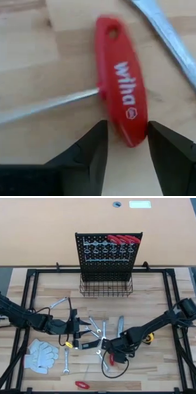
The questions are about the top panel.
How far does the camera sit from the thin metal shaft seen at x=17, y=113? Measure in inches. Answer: ~4.0 inches
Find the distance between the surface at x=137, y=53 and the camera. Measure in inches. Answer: ~4.4 inches
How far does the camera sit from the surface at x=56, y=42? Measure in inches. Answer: ~4.0 inches
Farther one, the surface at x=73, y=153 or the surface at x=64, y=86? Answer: the surface at x=64, y=86
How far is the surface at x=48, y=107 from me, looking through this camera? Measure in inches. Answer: ~4.1 inches
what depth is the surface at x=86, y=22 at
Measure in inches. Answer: ~4.1 inches
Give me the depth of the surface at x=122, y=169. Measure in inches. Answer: ~4.5 inches
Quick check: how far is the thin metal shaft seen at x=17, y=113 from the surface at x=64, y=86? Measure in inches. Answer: ~1.2 inches
